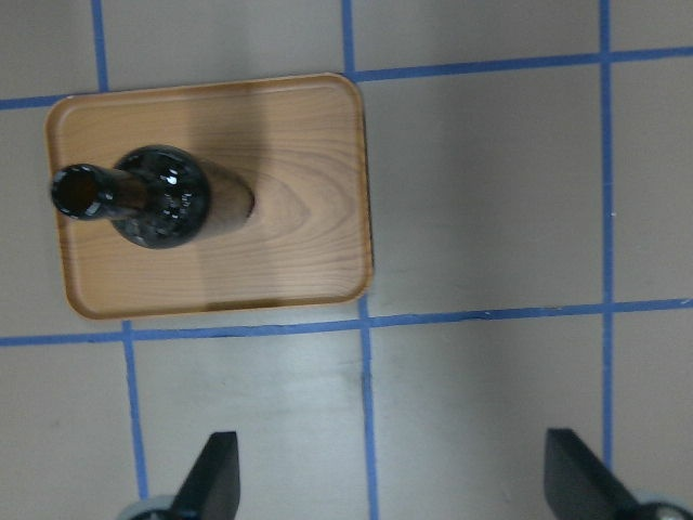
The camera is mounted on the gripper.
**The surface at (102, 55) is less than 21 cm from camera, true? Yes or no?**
no

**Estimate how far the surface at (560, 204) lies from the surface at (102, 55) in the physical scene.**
47.3 cm

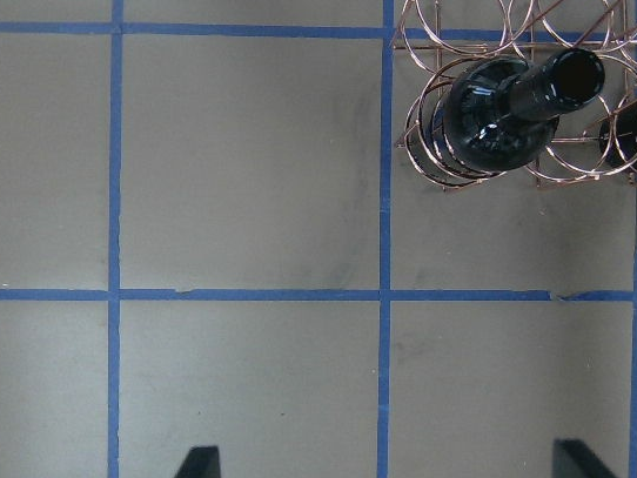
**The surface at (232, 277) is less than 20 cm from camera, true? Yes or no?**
no

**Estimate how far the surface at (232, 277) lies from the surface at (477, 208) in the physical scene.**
23.4 cm

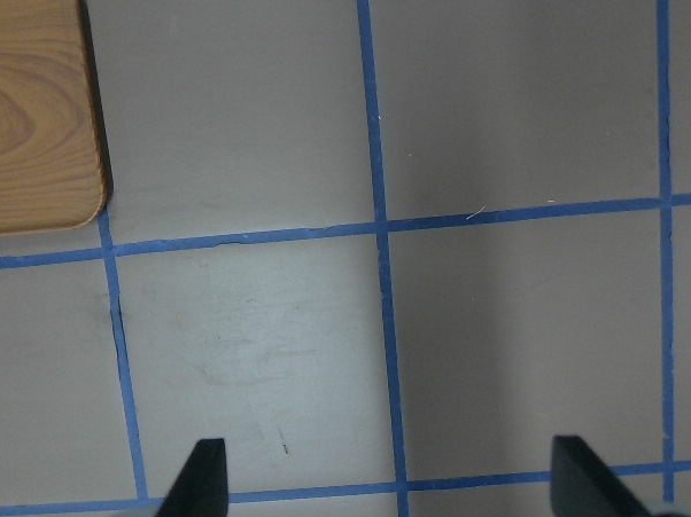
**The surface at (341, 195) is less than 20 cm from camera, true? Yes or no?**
no

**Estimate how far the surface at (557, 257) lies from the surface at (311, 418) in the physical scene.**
26.1 cm

